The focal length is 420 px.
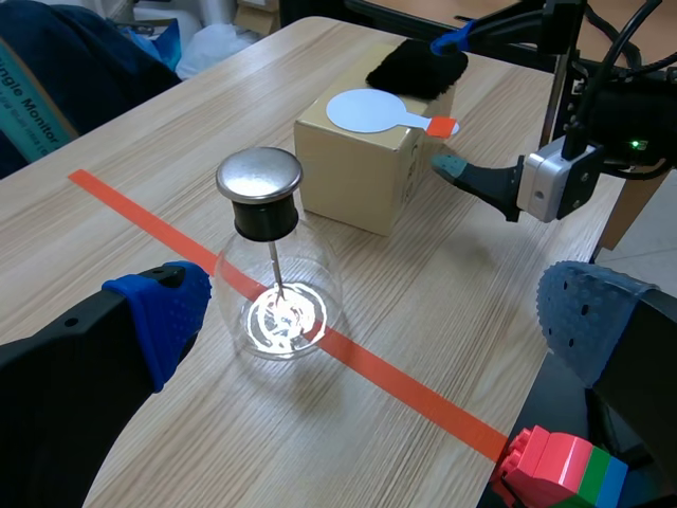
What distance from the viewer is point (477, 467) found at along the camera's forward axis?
0.276 m

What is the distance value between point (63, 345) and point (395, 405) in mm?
266

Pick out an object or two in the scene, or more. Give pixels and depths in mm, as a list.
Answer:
- flask (276, 308): 289 mm

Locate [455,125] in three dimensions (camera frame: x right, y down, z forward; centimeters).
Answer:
(9.1, -11.1, 33.4)

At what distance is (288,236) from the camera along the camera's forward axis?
266 millimetres

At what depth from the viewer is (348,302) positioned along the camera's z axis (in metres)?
0.363

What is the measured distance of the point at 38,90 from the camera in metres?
0.535

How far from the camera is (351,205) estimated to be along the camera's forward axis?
398 mm

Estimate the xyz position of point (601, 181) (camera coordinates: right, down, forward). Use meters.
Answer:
(0.284, -0.089, 0.452)

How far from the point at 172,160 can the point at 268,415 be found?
34.0 cm

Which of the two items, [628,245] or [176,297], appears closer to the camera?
[176,297]

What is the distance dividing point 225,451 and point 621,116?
13.63 inches

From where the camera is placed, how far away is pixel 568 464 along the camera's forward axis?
23.8 centimetres

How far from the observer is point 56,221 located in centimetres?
43.8

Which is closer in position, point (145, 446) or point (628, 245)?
point (145, 446)

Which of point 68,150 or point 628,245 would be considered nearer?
point 68,150

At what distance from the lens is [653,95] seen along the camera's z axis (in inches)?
10.14

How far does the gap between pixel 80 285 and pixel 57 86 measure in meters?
0.326
